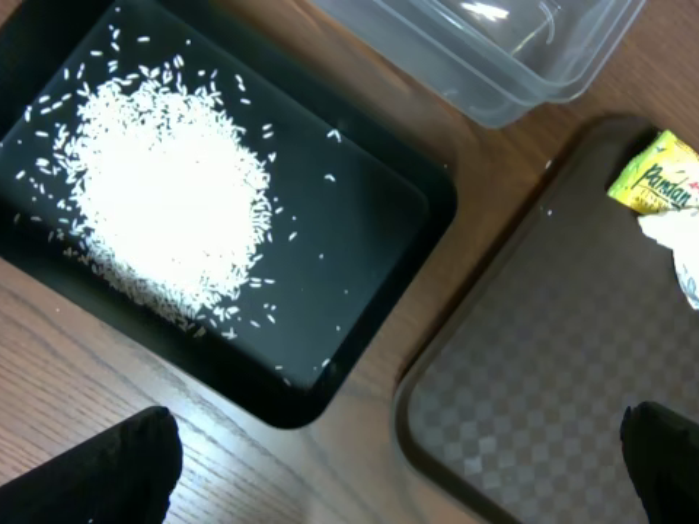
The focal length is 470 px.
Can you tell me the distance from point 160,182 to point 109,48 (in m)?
0.093

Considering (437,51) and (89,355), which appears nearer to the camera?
(437,51)

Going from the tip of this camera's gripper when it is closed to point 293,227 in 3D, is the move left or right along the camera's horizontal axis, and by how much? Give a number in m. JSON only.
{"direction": "left", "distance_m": 0.046}

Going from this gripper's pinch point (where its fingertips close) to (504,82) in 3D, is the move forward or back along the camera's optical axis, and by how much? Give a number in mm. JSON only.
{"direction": "forward", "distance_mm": 163}

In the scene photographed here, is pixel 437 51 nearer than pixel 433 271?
Yes

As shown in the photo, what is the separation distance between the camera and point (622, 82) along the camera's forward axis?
34.0 centimetres

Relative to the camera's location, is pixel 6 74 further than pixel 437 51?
Yes

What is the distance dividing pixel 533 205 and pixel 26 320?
34.4 cm

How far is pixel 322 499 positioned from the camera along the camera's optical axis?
32.2 centimetres

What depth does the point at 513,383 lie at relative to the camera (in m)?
0.322

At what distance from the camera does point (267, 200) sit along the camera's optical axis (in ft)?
1.058

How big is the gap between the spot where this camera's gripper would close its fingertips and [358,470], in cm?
25.3

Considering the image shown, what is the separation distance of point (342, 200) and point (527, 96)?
0.134 m

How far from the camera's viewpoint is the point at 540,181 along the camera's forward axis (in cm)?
33.4

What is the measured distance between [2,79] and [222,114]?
0.125 meters

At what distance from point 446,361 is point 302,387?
3.89 inches

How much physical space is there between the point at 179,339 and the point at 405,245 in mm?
160

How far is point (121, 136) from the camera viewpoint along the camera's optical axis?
1.049 ft

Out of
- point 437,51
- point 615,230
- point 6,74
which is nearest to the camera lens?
point 437,51

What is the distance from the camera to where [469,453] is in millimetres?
320

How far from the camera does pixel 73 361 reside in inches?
12.53

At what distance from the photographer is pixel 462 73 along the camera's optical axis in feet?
0.931

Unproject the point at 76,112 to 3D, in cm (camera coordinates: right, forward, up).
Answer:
(-17.3, 31.9, 9.5)

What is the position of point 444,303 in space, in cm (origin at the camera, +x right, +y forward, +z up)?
(6.7, 32.8, -2.9)

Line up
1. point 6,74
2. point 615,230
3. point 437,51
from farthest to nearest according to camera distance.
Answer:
point 615,230 > point 6,74 > point 437,51

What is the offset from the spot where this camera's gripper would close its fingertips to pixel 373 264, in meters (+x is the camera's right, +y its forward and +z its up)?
(0.008, 0.229, 0.032)

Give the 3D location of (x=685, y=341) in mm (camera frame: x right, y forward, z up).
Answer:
(252, 328, -60)
